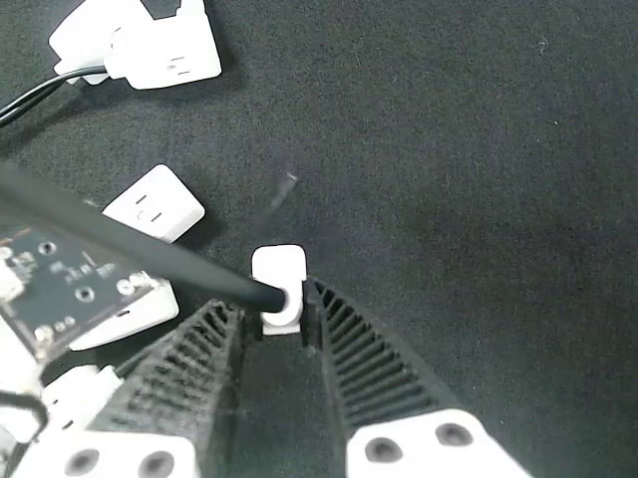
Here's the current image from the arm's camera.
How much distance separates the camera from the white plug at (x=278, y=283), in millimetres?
About 126 mm.
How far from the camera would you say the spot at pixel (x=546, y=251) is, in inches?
About 8.9 in.
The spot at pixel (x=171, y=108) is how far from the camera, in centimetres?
About 24.5 cm.
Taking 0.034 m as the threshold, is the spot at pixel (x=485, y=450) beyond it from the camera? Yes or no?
Yes.
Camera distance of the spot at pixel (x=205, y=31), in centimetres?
About 22.4 cm.
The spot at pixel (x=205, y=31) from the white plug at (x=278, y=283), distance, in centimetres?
About 15.6 cm.
